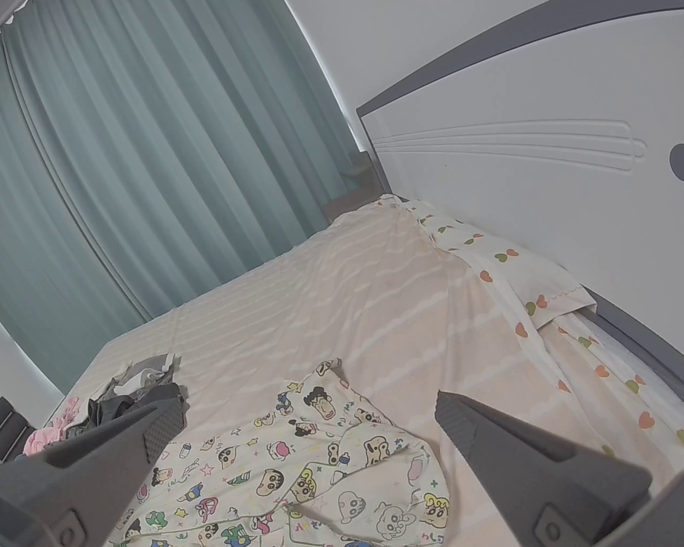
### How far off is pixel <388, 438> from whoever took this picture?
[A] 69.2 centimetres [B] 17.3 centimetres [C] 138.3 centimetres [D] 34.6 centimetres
D

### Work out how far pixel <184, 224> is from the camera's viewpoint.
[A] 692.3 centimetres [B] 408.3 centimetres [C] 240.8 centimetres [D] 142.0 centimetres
D

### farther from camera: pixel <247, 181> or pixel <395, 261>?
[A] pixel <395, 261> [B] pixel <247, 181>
B

